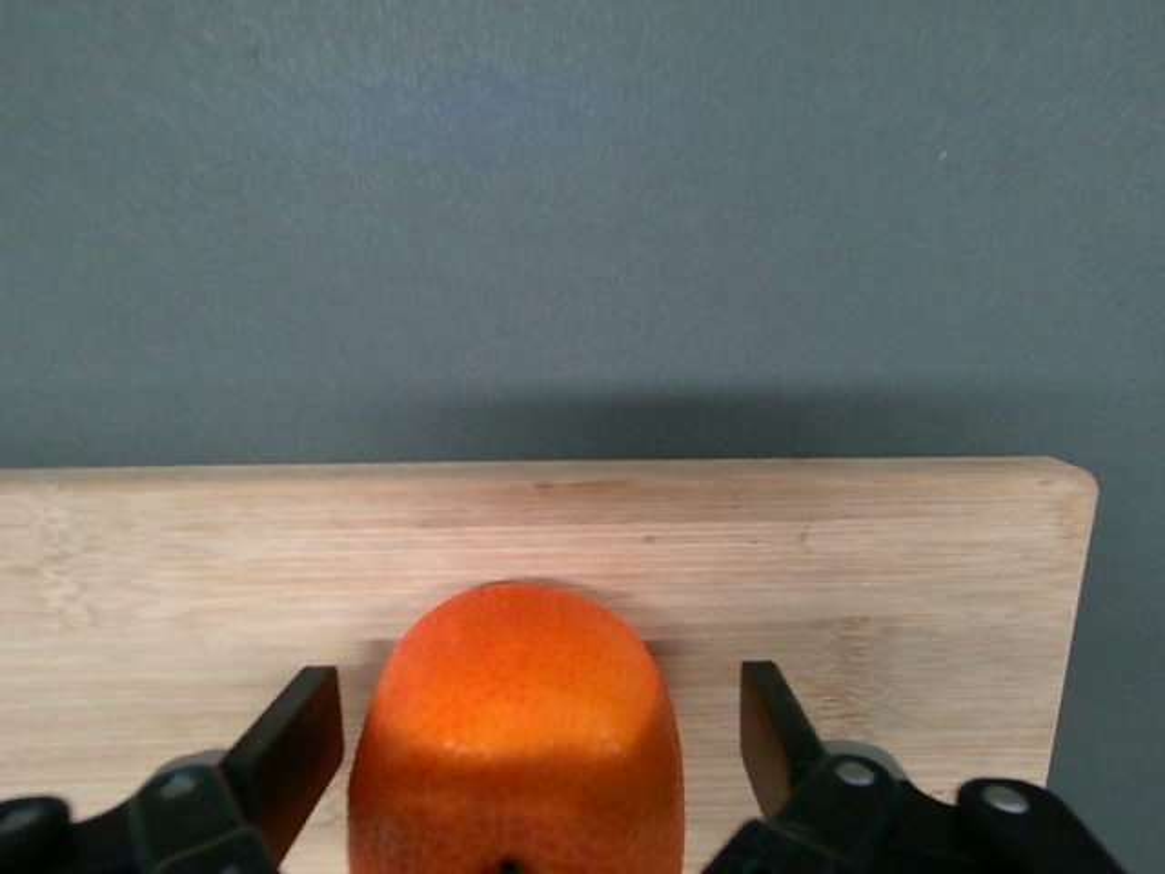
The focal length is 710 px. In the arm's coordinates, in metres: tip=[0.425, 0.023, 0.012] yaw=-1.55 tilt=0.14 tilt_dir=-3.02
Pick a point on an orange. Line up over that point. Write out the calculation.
Orange: pixel (519, 747)
Where the gripper would land: (547, 664)
Error right in the picture: about -0.002 m
Error up in the picture: about 0.019 m (as if seen from straight overhead; perspective puts the point's pixel below the landing spot)
Picture right, in the arm's axes = (cos(yaw), sin(yaw)) = (cos(-1.55), sin(-1.55)) = (0.021, -1.000)
Picture up, in the arm's axes = (-sin(yaw), cos(yaw)) = (1.000, 0.021)
Move = error right * picture right + error up * picture up = -0.002 * (0.021, -1.000) + 0.019 * (1.000, 0.021) = (0.019, 0.002) m
New position = tip + move = (0.425, 0.023) + (0.019, 0.002) = (0.444, 0.025) m
Length of the move = sqrt(0.019^2 + 0.002^2) = 0.019 m
Lined up to begin with (within 0.02 m)? 0.019 < 0.02, so yes
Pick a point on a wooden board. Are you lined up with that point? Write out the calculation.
Wooden board: pixel (907, 587)
Where the gripper would land: (547, 664)
Error right in the picture: about 0.087 m
Error up in the picture: about 0.025 m
Picture right, in the arm's axes = (cos(yaw), sin(yaw)) = (cos(-1.55), sin(-1.55)) = (0.021, -1.000)
Picture up, in the arm's axes = (-sin(yaw), cos(yaw)) = (1.000, 0.021)
Move = error right * picture right + error up * picture up = 0.087 * (0.021, -1.000) + 0.025 * (1.000, 0.021) = (0.027, -0.086) m
New position = tip + move = (0.425, 0.023) + (0.027, -0.086) = (0.452, -0.063) m
Length of the move = sqrt(0.027^2 + (-0.086)^2) = 0.090 m
Lined up (within 0.02 m)? 0.090 >= 0.02, so no
